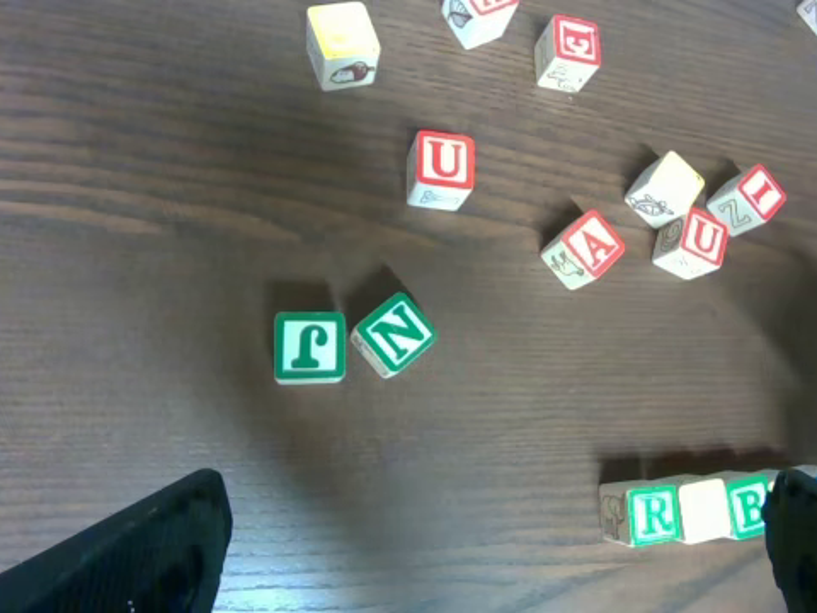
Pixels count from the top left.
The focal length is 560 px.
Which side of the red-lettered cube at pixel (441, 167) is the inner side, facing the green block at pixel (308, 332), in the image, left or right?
left
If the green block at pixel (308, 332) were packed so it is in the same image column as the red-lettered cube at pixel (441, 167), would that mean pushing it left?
no
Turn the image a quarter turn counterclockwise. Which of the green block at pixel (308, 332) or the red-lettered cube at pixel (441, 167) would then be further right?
the green block
